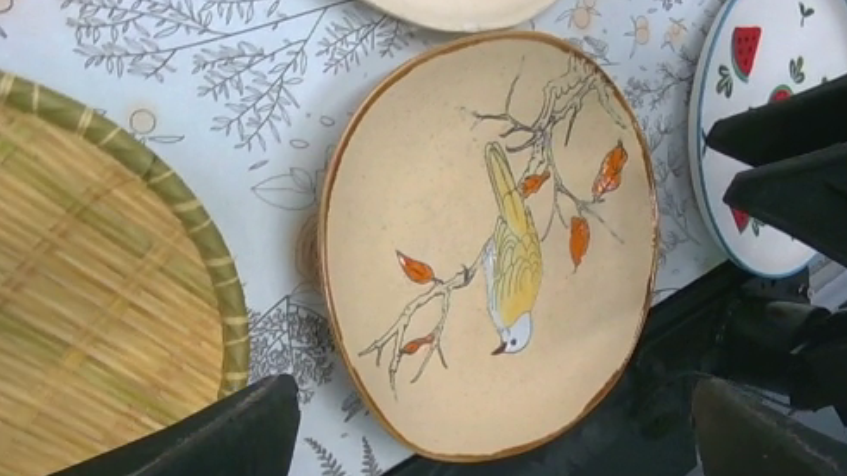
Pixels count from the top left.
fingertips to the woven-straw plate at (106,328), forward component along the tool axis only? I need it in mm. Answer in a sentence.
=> Along the gripper's pointing direction, the woven-straw plate at (106,328) lies ahead of the fingertips by 61 millimetres.
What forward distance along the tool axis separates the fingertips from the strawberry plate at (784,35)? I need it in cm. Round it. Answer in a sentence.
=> The fingertips would draw even with the strawberry plate at (784,35) after a forward move of 35 centimetres.
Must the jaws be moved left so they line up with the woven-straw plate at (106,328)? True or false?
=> true
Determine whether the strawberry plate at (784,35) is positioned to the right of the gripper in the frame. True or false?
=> true
